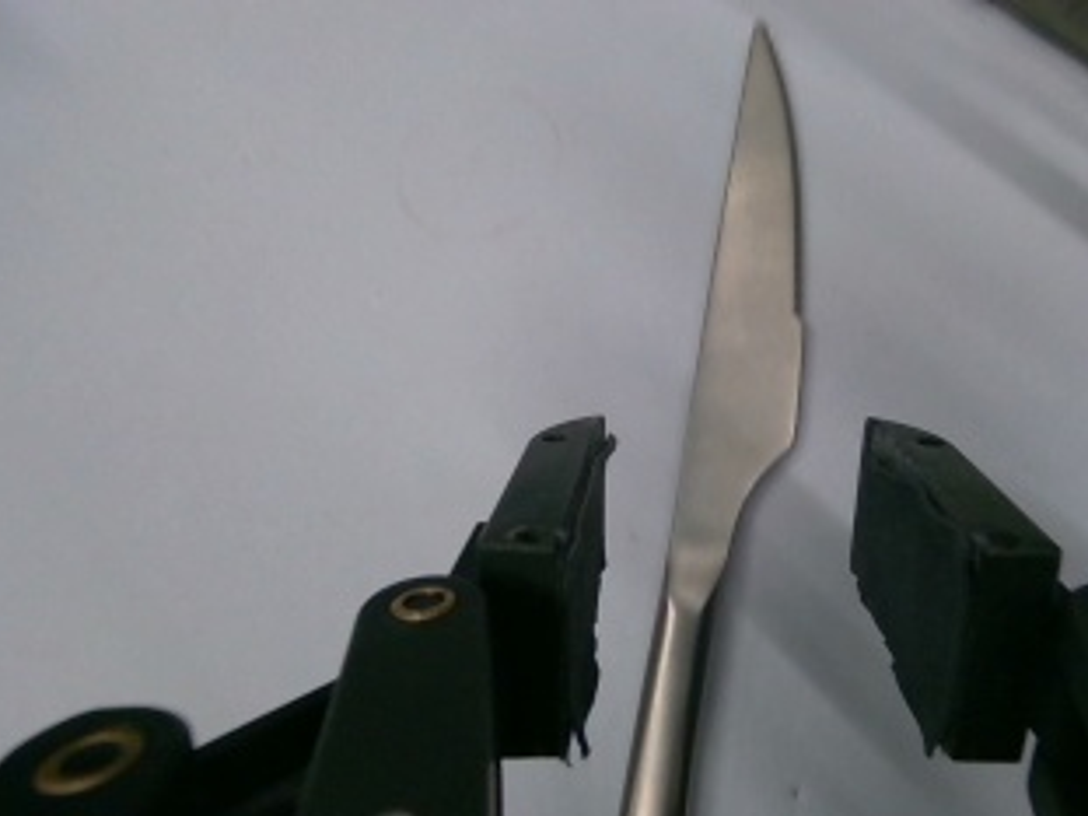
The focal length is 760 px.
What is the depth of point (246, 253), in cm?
17.9
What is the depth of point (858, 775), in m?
0.131
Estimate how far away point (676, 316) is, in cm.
15.9
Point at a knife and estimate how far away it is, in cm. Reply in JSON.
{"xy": [750, 369], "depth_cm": 15.3}
